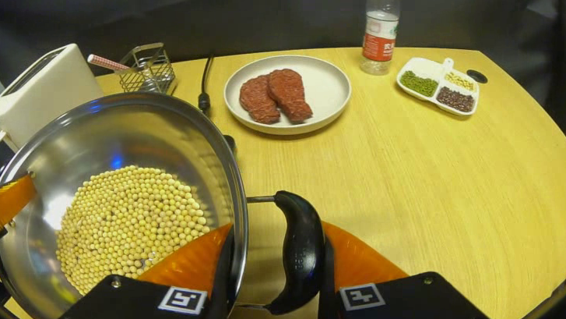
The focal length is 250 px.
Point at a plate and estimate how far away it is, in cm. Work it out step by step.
Pixel: (325, 80)
Endpoints: (224, 95), (349, 95)
Size in the image = 349 - 224 = 125 px
Physical size ≈ 19.9 cm
Distance = focal length · physical size / size in the image = 250 · 19.9 / 125 = 39.8 cm
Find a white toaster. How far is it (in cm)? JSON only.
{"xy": [56, 86], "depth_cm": 28.0}
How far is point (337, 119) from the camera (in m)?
0.360
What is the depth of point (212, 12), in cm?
47.3
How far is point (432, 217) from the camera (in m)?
0.218
